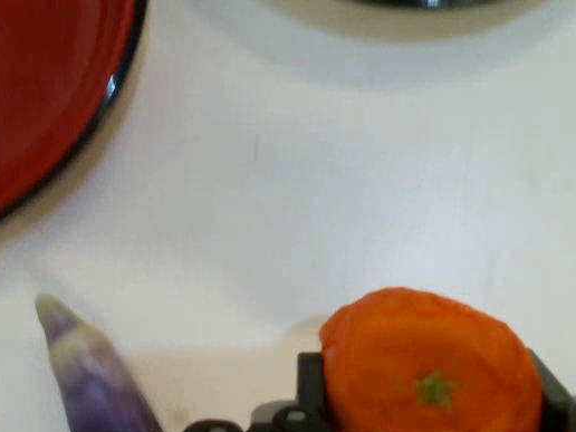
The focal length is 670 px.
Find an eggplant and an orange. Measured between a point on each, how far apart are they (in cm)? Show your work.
Eggplant: pixel (102, 414), depth ≈ 25.6 cm
Orange: pixel (432, 384), depth ≈ 15.1 cm
Offset in the image plane ≈ 10.7 cm
Depth offset = 25.6 − 15.1 = 10.5 cm
Total distance = √(offset in the image plane² + depth offset²) = √(10.7² + 10.5²) = 15.0 cm
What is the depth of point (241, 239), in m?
0.293
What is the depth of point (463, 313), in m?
0.164
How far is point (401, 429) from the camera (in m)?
0.146
